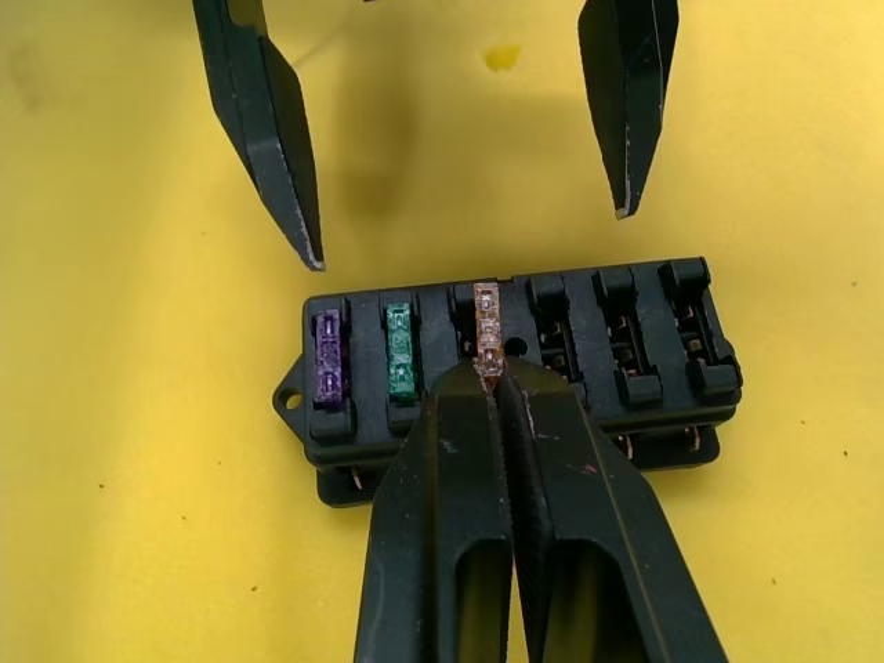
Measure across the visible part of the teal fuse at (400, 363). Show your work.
True span: about 2.0 cm
Opposite edges: (399, 304), (402, 401)
Span in pixels = sqrt((402 - 399)^2 + (401 - 304)^2) = 97 px
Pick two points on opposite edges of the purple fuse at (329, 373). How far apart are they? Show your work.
True span: about 2.1 cm
Opposite edges: (329, 310), (329, 408)
Span in pixels = 408 - 310 = 98 px
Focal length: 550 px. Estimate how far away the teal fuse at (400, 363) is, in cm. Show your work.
Distance = focal length * true span / span in pixels = 550 * 2.0 / 97 = 11.3 cm
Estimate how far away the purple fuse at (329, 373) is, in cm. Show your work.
Distance = focal length * true span / span in pixels = 550 * 2.1 / 98 = 11.8 cm
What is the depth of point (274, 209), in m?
0.124
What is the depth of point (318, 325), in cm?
11.2
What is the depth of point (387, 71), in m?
0.177
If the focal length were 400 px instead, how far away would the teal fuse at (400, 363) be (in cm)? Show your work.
Distance = focal length * true span / span in pixels = 400 * 2.0 / 97 = 8.2 cm
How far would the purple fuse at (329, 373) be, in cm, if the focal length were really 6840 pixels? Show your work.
Distance = focal length * true span / span in pixels = 6840 * 2.1 / 98 = 146.6 cm
